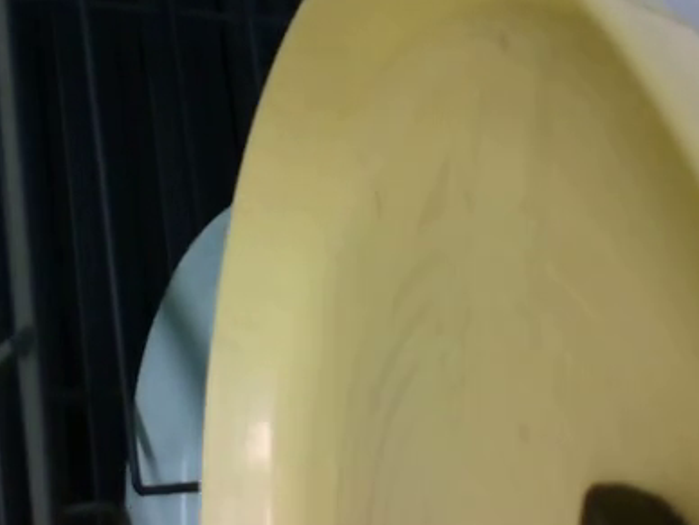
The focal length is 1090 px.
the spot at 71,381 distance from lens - 348 millimeters
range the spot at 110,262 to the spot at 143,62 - 78 millimeters
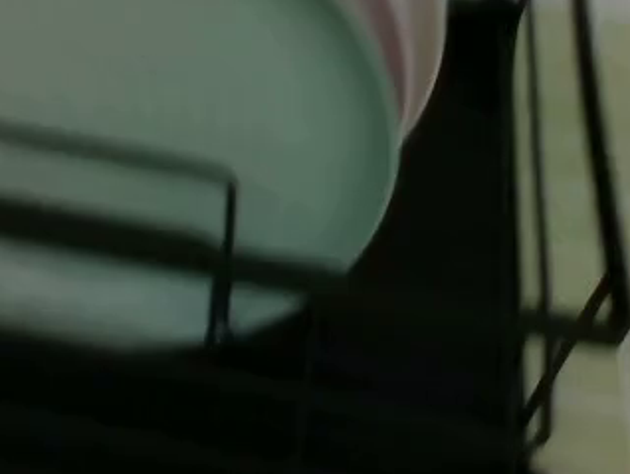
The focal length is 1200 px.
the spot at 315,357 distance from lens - 431 millimeters
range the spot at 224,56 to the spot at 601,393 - 218 millimeters
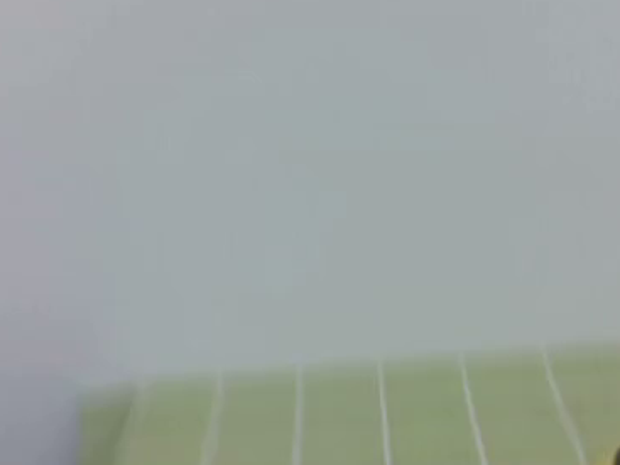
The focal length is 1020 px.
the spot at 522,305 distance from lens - 564 millimeters
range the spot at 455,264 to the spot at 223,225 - 127 millimeters
